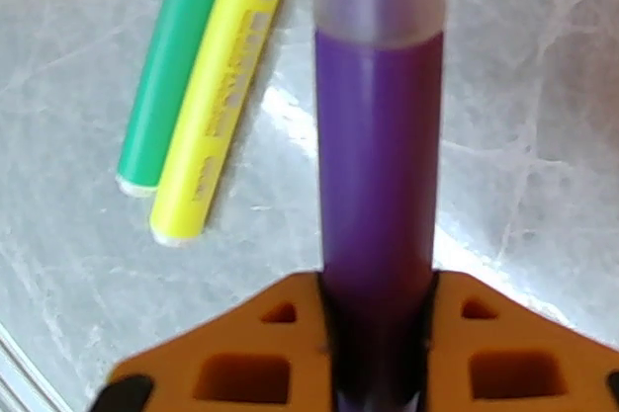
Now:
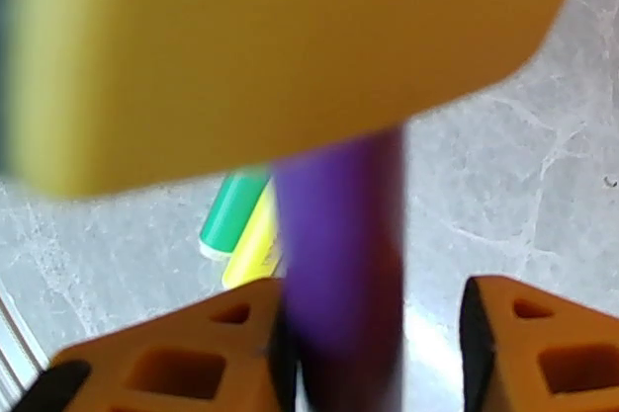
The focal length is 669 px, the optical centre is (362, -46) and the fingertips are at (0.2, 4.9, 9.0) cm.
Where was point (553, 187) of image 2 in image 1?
[555, 74]
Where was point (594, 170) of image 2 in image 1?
[609, 49]
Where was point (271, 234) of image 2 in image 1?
[198, 162]
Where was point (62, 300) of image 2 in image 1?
out of view
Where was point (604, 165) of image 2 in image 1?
out of view
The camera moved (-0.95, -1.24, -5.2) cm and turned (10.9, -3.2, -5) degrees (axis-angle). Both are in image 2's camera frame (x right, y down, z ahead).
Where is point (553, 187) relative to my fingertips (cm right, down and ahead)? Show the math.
In image 1: (555, 74)
Lens distortion: too large to triangulate
Estimated depth: about 18.6 cm
Right of the camera: about 5.8 cm
Down from the camera: about 7.0 cm
Offset = (right, down, depth) - fingertips = (5.8, 7.0, 18.6) - (0.2, 4.9, 9.0) = (5.6, 2.1, 9.6) cm
If I closed now, would that point be between the fingertips? no
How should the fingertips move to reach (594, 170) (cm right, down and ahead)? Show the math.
In image 1: (609, 49)
Lens distortion: too large to triangulate
Estimated depth: about 18.2 cm
Right of the camera: about 6.9 cm
Down from the camera: about 6.4 cm
Offset = (right, down, depth) - fingertips = (6.9, 6.4, 18.2) - (0.2, 4.9, 9.0) = (6.7, 1.5, 9.2) cm
If I closed now, would that point be between the fingertips? no
